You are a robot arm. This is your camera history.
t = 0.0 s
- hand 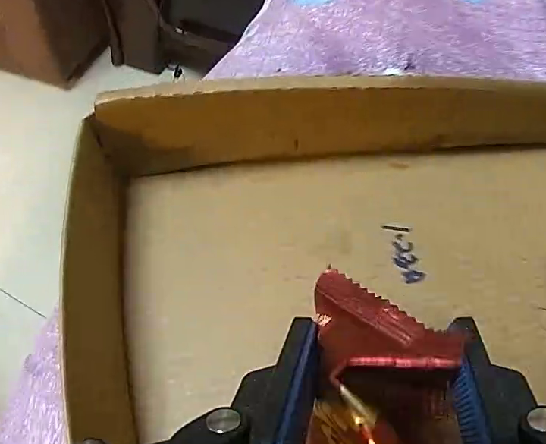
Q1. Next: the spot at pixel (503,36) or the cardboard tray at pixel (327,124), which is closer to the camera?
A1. the cardboard tray at pixel (327,124)

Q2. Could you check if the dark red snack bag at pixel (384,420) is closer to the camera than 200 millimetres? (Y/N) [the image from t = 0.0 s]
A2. Y

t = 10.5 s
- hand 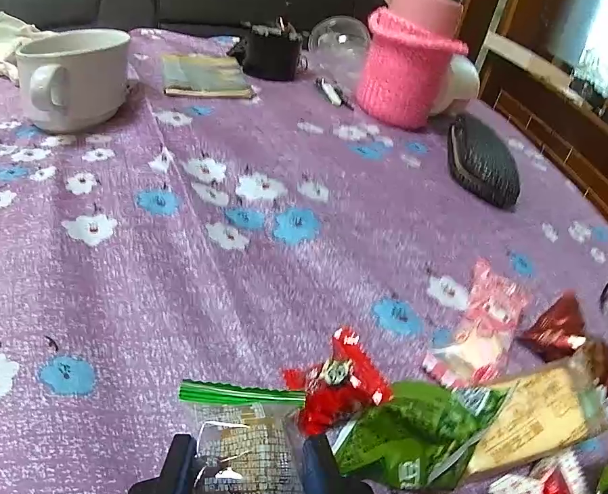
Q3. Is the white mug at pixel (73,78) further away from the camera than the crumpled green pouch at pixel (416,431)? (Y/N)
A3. Y

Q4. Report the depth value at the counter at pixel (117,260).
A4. 173 millimetres

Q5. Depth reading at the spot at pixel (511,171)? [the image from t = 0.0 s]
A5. 181 millimetres

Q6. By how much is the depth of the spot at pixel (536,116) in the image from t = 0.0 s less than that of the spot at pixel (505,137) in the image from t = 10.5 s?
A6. 335 millimetres

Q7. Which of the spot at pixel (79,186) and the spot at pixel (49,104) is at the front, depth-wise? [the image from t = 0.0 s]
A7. the spot at pixel (79,186)

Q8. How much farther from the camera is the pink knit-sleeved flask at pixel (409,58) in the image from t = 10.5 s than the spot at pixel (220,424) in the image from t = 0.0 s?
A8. 278 millimetres

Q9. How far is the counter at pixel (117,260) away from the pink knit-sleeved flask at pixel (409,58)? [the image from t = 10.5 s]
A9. 321 millimetres

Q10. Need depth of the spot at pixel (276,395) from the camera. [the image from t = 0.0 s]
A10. 90 millimetres

